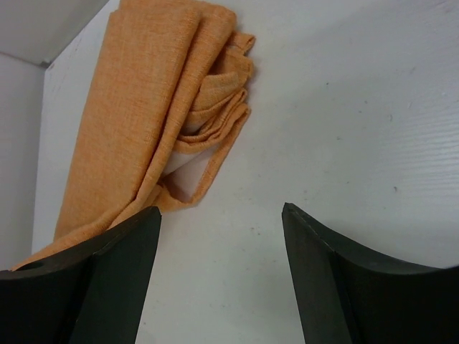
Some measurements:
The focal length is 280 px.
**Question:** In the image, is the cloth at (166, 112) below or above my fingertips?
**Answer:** Above.

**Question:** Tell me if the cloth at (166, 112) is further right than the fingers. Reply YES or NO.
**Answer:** NO.

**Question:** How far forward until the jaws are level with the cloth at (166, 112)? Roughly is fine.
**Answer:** 0.12 m.

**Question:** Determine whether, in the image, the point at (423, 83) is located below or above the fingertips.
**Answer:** Above.

